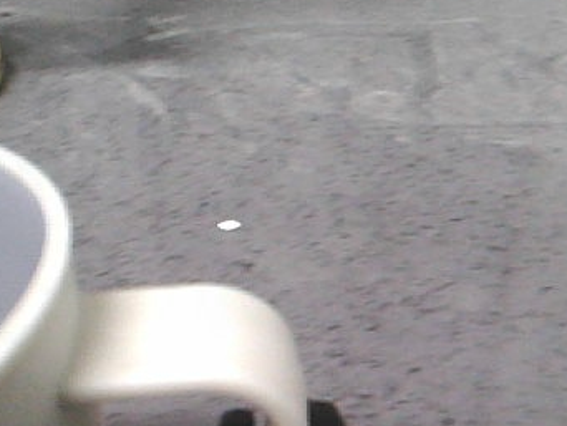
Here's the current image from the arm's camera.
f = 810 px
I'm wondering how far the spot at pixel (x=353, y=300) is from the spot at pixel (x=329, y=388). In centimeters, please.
3.7 centimeters
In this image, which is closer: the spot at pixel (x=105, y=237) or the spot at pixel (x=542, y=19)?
the spot at pixel (x=105, y=237)
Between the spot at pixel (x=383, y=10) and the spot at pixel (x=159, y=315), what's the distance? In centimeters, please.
37.2 centimeters
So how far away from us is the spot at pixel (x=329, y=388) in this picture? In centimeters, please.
20.7 centimeters
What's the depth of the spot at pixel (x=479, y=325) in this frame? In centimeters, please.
22.8 centimeters
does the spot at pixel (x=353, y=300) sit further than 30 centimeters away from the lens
no
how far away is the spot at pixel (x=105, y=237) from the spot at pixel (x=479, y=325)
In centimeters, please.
12.0 centimeters
